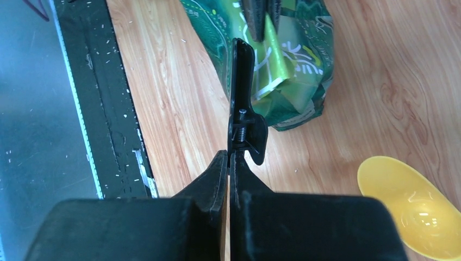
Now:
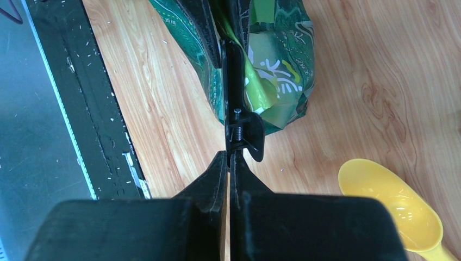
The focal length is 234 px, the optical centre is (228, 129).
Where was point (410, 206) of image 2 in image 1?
[436, 211]
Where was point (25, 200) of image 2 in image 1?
[30, 196]
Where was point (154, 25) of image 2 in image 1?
[174, 25]
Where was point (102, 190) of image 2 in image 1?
[109, 187]
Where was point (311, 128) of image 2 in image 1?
[327, 128]
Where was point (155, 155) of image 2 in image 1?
[165, 153]
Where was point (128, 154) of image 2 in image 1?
[138, 151]
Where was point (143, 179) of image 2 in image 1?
[152, 177]
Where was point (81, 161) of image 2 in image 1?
[91, 157]
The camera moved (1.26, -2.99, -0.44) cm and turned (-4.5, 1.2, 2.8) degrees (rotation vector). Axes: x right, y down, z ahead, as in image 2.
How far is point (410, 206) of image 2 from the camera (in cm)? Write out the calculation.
Same point in image 1: (436, 211)
Lens distortion: small
With the camera's turn undone = (436, 211) rotated by (4.5, -1.2, -2.8) degrees = (426, 180)
Disparity in y = 180 − 206 = -26 px
Pixels from centre = 180 − 129 = 51 px
Depth = (focal length × move down − pixels from centre × move ahead) ÷ disparity = (234 × (-2.99) − 51 × (-0.44)) ÷ (-26) = (-699.66 − (-22.44)) ÷ (-26) = -677.22 ÷ (-26) = 26.0 cm
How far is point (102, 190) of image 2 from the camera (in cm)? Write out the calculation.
Same point in image 1: (109, 187)
Lens distortion: small
With the camera's turn undone = (109, 187) rotated by (4.5, -1.2, -2.8) degrees = (107, 174)
Disparity in y = 174 − 190 = -16 px
Pixels from centre = 174 − 129 = 45 px
Depth = (focal length × move down − pixels from centre × move ahead) ÷ disparity = (234 × (-2.99) − 45 × (-0.44)) ÷ (-16) = (-699.66 − (-19.8)) ÷ (-16) = -679.86 ÷ (-16) = 42.5 cm
